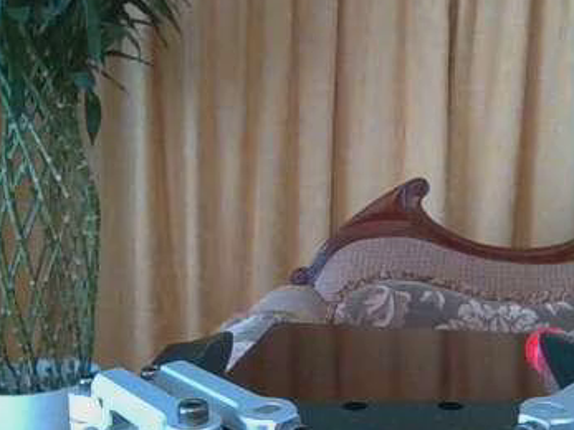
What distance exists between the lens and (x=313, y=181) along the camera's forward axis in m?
2.355

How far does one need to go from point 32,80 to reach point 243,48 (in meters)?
0.814

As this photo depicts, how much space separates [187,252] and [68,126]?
0.724m

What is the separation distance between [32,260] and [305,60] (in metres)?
1.115

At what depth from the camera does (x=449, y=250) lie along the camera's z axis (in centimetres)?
173.5

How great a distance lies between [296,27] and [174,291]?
3.539ft

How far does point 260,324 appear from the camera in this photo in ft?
4.653

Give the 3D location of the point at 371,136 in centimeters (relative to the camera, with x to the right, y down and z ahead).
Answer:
(30.5, -28.2, 231.7)

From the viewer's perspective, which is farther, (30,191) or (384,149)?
(384,149)

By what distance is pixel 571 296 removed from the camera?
150.2cm

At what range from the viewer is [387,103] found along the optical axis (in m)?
2.292

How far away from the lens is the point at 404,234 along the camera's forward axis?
68.88 inches

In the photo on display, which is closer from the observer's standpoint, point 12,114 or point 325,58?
point 12,114

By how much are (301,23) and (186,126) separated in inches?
22.11

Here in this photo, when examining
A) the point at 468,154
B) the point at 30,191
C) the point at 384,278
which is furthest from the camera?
the point at 468,154

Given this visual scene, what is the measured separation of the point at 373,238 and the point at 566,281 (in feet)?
1.684

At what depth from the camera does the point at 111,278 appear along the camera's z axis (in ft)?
8.386

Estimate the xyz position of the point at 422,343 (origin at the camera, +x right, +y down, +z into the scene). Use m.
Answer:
(0.121, 0.114, 0.576)

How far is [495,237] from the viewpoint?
221.5cm

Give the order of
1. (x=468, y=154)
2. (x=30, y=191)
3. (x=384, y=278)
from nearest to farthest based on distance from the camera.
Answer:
(x=384, y=278), (x=30, y=191), (x=468, y=154)

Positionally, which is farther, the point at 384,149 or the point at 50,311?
the point at 384,149

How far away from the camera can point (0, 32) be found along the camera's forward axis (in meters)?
1.731

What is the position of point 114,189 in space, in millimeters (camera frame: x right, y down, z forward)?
(-636, -98, 2517)
